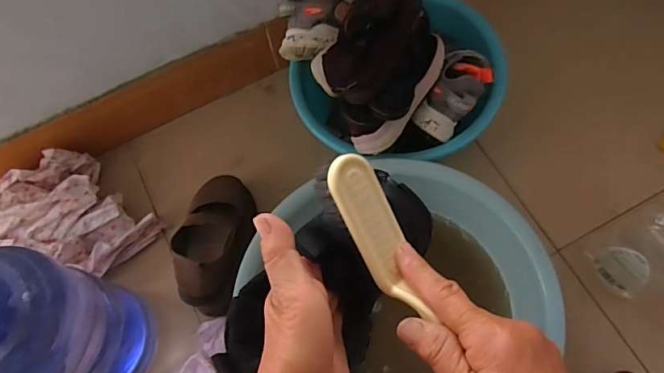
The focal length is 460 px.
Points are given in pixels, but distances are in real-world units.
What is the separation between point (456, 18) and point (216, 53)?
44.4cm

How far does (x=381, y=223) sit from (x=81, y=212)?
2.311 ft

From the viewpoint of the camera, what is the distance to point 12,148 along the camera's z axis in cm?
83.8

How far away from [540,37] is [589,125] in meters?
0.281

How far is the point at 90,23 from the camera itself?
31.43 inches

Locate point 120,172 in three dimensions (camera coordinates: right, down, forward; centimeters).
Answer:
(-41.2, -2.6, 92.2)

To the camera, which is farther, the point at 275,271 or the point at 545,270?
the point at 545,270

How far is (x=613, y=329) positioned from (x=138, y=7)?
0.959 meters

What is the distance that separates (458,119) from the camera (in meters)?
0.746

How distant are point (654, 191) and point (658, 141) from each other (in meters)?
0.108

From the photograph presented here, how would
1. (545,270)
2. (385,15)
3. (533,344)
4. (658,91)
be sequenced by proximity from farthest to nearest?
(658,91) > (385,15) > (545,270) > (533,344)

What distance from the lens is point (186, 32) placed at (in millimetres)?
854

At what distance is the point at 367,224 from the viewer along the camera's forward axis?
0.293 metres

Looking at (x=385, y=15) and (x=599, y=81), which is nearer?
(x=385, y=15)

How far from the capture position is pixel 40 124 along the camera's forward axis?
835mm

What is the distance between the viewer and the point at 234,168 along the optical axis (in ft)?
2.857

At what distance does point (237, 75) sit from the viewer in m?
0.945

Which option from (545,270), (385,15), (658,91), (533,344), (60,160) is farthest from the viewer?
(658,91)

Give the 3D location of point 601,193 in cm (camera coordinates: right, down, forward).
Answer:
(49.8, 1.4, 83.9)

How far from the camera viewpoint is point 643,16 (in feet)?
3.573

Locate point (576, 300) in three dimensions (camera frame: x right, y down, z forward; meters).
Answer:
(0.422, 0.197, 0.772)

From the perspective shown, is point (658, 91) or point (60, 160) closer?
point (60, 160)

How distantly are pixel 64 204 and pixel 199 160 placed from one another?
0.242 meters
